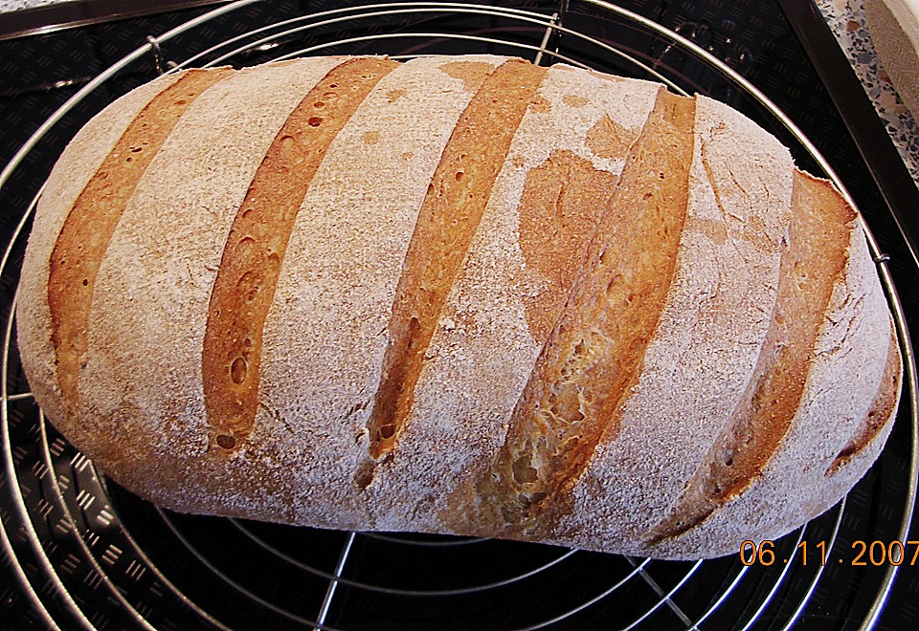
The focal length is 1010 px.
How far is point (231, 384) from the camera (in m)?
0.330
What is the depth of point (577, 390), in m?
0.328
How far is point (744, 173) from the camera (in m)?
0.347
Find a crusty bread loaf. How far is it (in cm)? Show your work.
Pixel: (459, 310)
Endpoints: (24, 263), (895, 350)
Apparent size = sqrt((895 - 24)^2 + (350 - 263)^2) = 875 px
True size: about 29.0 cm
Depth = focal length * true size / apparent size = 1010 * 29.0 / 875 = 33.5 cm
